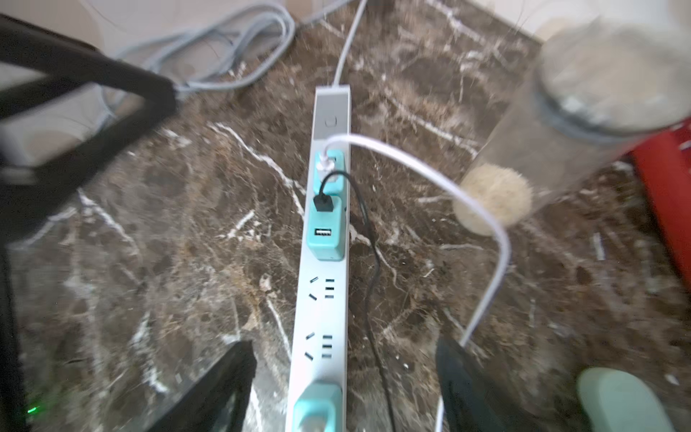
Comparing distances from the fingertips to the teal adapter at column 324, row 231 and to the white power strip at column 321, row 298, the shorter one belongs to the teal adapter.
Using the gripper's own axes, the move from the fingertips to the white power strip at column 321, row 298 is 2.0 cm to the left, 6.4 cm down and 9.2 cm forward.
